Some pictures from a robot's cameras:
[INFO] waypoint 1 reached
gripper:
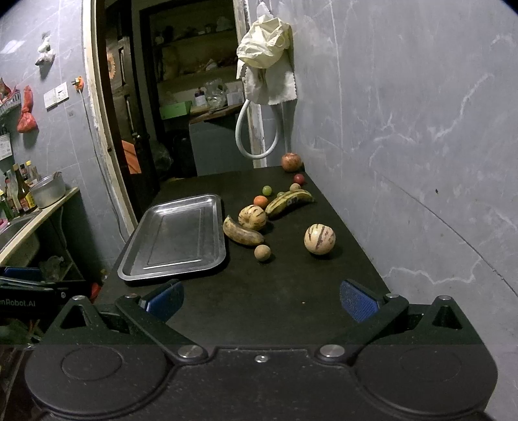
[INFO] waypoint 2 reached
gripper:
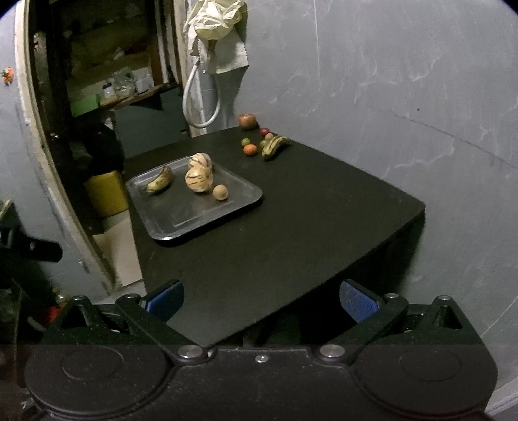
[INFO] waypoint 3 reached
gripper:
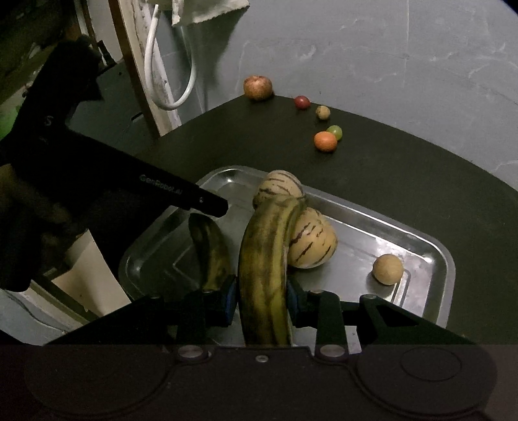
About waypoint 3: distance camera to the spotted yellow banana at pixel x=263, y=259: 129 millimetres
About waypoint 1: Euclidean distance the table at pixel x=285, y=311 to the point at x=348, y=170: 275 millimetres
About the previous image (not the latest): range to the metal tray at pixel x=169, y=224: 376 millimetres
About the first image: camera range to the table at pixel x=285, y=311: 305 millimetres
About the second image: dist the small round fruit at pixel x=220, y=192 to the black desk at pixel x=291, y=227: 142 millimetres
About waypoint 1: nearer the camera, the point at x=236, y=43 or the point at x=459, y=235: The point at x=459, y=235
